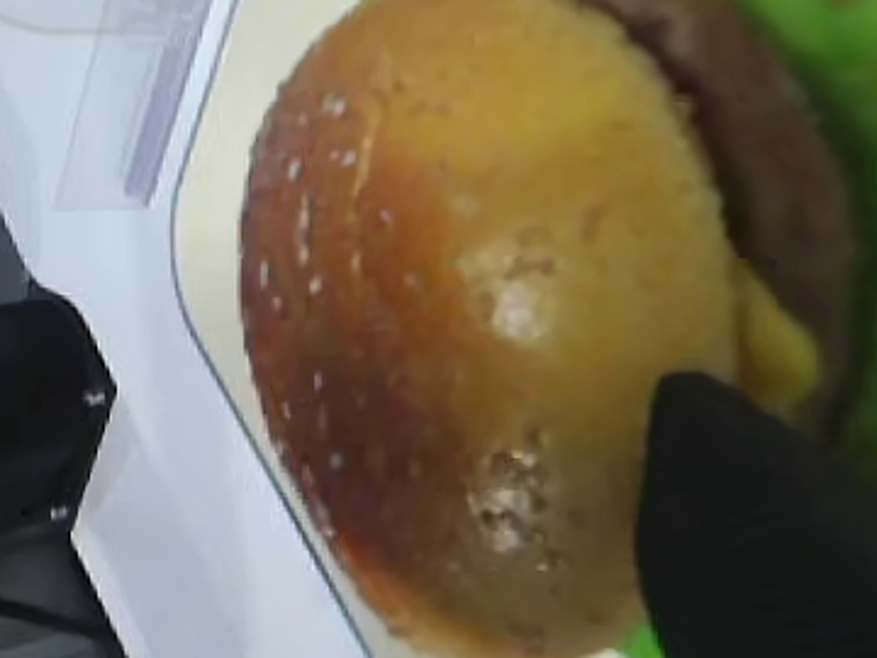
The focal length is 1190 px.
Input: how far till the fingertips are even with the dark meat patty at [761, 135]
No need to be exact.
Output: Still 3 cm.
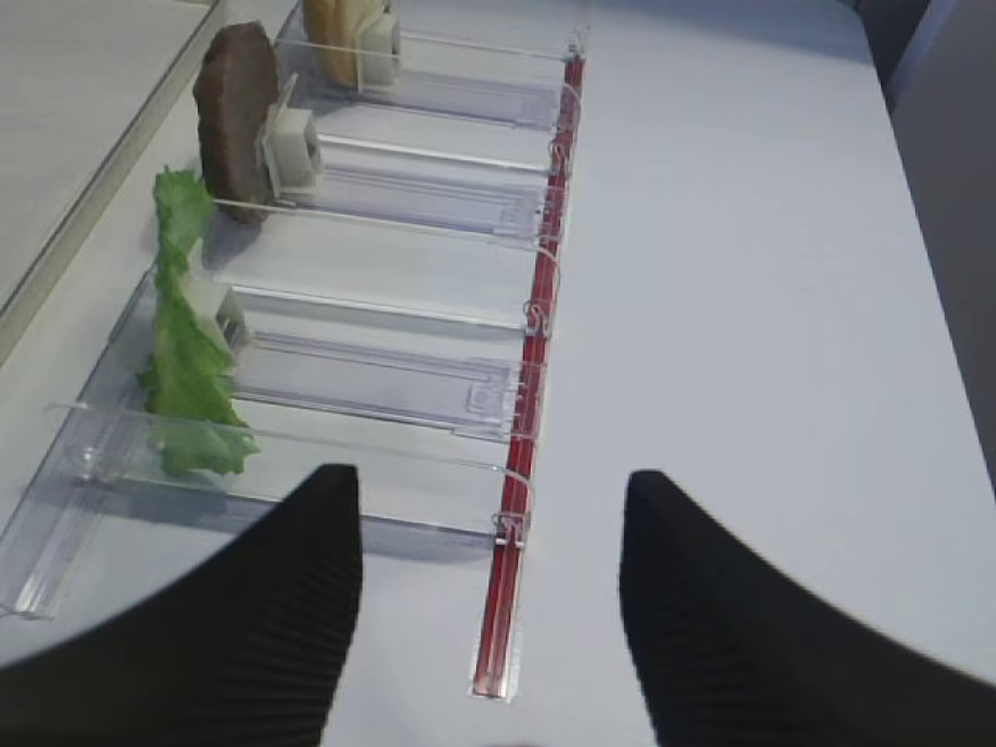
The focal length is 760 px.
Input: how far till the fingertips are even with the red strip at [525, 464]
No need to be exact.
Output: Still 17 cm.
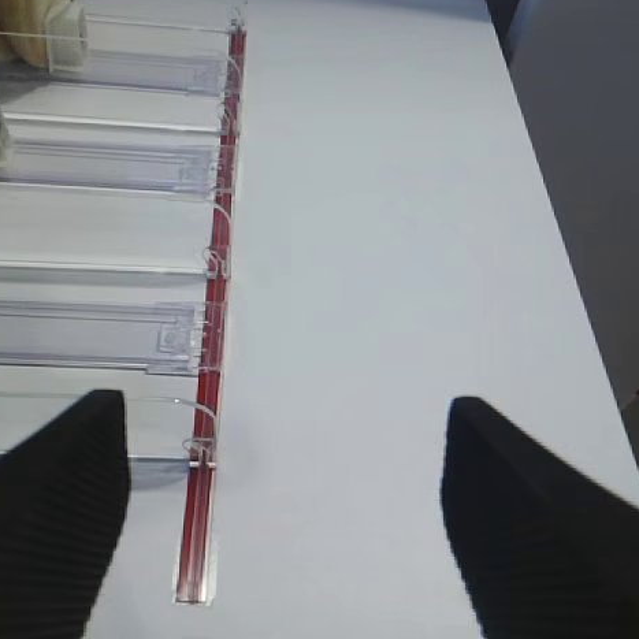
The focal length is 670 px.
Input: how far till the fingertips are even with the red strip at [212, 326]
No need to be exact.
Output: Still 21 cm.
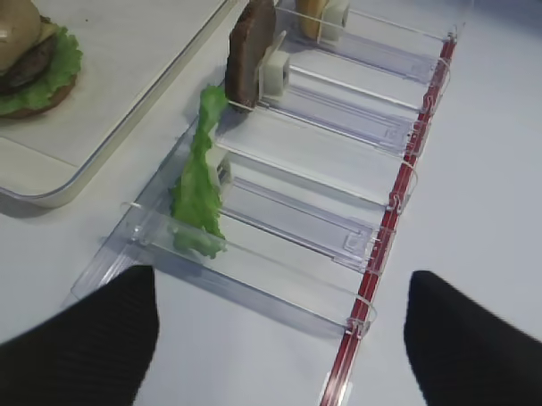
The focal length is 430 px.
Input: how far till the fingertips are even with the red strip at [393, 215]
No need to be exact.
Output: Still 21 cm.
